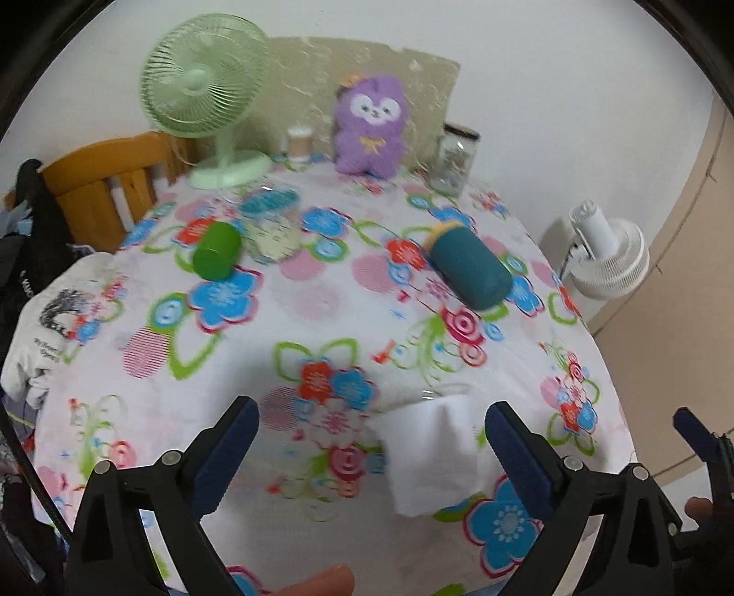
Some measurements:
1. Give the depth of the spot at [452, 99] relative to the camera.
459 millimeters.
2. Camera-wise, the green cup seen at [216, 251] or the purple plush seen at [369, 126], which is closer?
The green cup.
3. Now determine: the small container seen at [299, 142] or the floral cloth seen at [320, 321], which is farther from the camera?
The small container.
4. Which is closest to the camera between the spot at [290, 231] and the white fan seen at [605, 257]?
The spot at [290, 231].
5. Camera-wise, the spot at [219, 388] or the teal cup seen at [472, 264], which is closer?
The spot at [219, 388].
